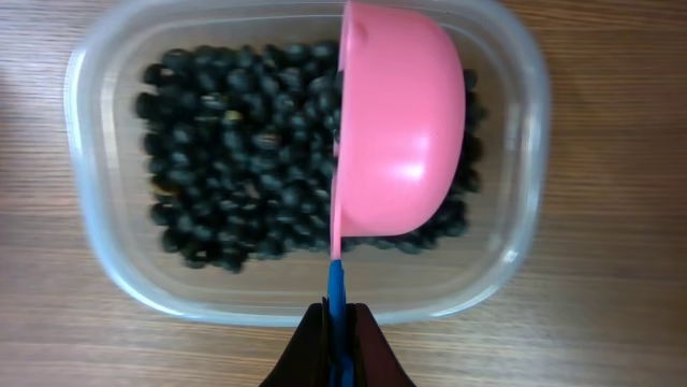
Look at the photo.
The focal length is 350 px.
how much deeper in the frame is the point at x=28, y=256 than the point at x=161, y=145
1: 2.5 inches
2: 4.4 inches
1
the point at x=176, y=371 vs the point at x=55, y=65, which is further away
1: the point at x=55, y=65
2: the point at x=176, y=371
2
Report the point-to-point distance between the point at x=176, y=371 and the point at x=161, y=145.
1: 3.0 inches
2: 4.3 inches
3: 6.3 inches
4: 9.1 inches
3
Please estimate how far the point at x=674, y=238 lies from the point at x=28, y=256.
1: 23.9 inches
2: 15.0 inches
2
distance camera the point at x=674, y=238
1: 15.4 inches
2: 8.0 inches
2
distance the point at x=495, y=159 and the point at x=638, y=182
1: 1.9 inches
2: 3.3 inches
3: 6.0 inches
2
Let me know the depth of the point at x=495, y=159.
1: 13.9 inches
2: 7.6 inches
2
